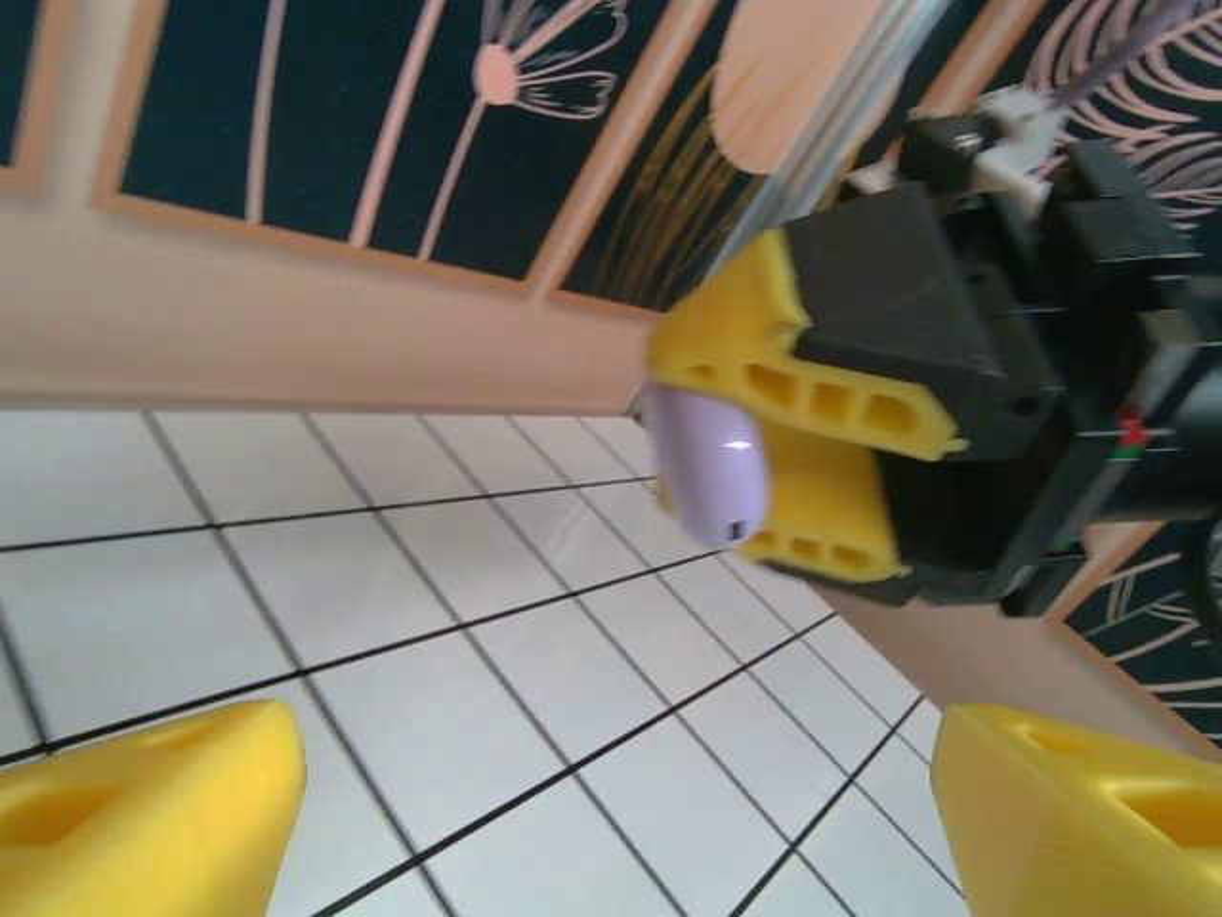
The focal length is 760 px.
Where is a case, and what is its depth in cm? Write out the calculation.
Position in the image: (703, 459)
Edge pixels: (693, 392), (734, 543)
Size in pixels = sqrt((734 - 693)**2 + (543 - 392)**2) = 156 px
Real size ~ 3.5 cm
Depth = focal length * real size / size in pixels = 760 * 3.5 / 156 = 17.1 cm
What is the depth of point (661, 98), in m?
0.593
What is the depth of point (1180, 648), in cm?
61.1
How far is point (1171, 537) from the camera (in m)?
0.612
